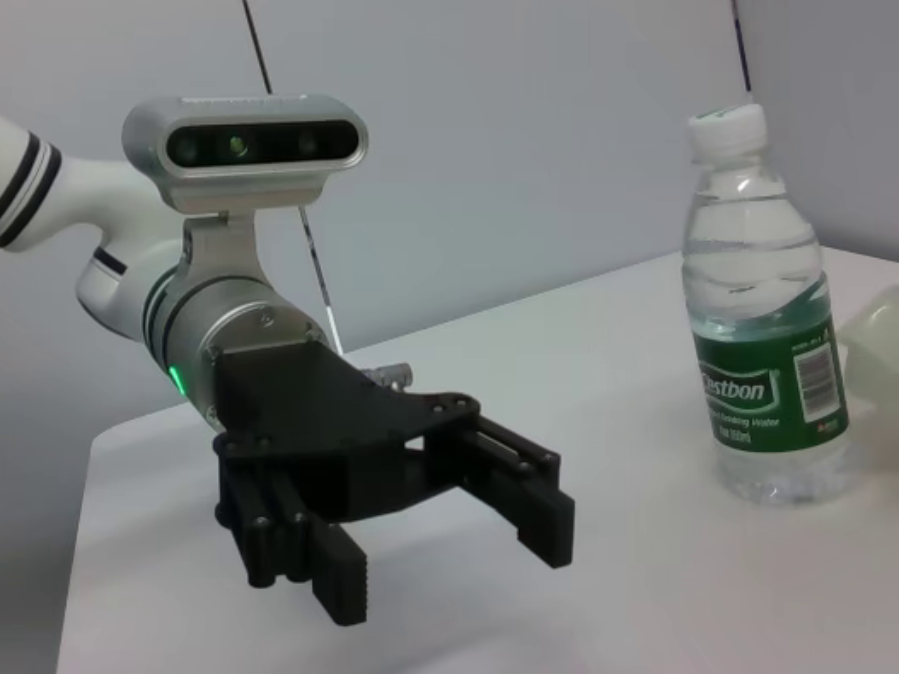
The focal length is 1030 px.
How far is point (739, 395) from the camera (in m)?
0.46
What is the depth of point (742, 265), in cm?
44.4
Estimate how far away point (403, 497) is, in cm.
34.2
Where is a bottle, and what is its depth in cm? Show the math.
Location: (753, 256)
Opposite edges: (726, 110), (792, 504)
Size in pixels = √((792 - 726)² + (504 - 110)²) = 399 px
True size ≈ 17.9 cm
Depth = focal length × true size / size in pixels = 1030 × 17.9 / 399 = 46.2 cm
